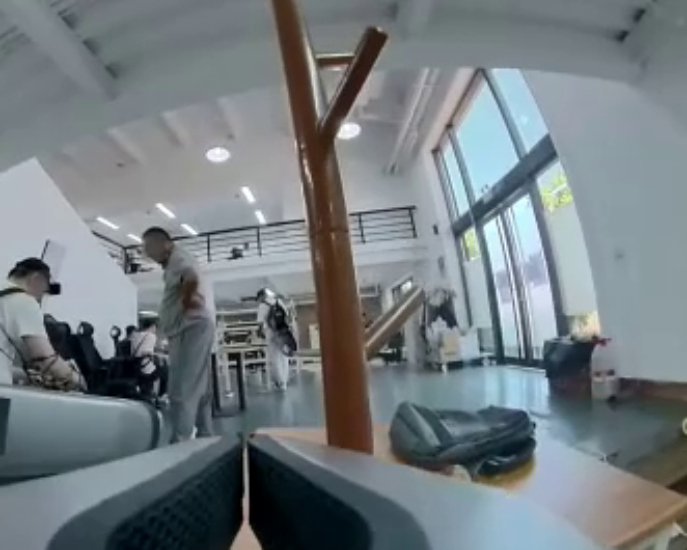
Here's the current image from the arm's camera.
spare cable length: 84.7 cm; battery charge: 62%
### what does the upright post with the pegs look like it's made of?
It looks like it's made of varnished wood.

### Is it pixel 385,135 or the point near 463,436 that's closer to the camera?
The point near 463,436.

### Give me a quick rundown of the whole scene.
A bright, high-ceilinged indoor space with white walls, a railed upper level and tall windows on the right. In front, gripper jaws face a wooden post with branch-like pegs, and a black bag lies on the table beside it. Several people are further back on the left, some standing.

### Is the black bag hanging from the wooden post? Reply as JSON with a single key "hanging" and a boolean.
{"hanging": false}

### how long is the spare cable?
84.7 cm

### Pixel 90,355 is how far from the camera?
About 2.68 meters.

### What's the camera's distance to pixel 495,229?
About 5.15 meters.

